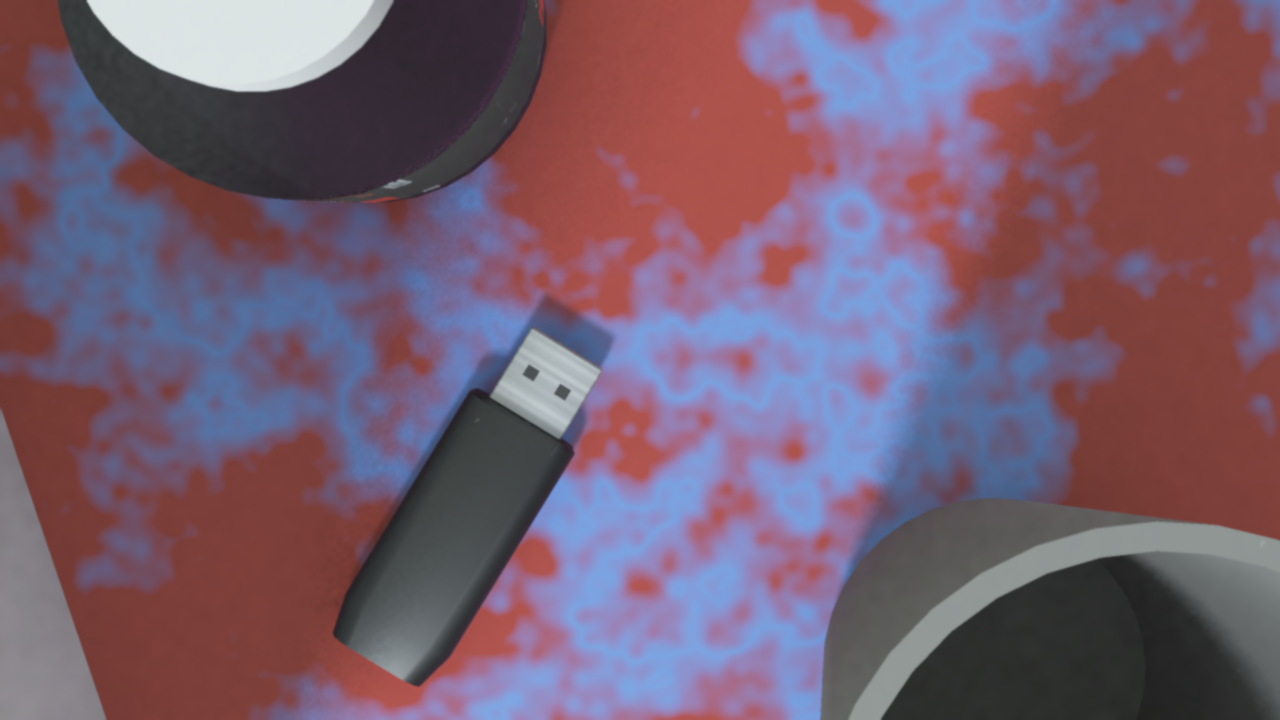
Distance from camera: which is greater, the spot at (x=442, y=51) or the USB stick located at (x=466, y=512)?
the USB stick located at (x=466, y=512)
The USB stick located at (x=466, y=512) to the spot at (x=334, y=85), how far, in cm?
11.8 cm
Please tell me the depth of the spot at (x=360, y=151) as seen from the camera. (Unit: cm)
25.7 cm
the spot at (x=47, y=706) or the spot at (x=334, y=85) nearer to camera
the spot at (x=334, y=85)
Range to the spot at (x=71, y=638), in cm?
35.6 cm
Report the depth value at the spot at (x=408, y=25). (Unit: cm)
24.4 cm
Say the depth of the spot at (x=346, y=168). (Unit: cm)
25.9 cm
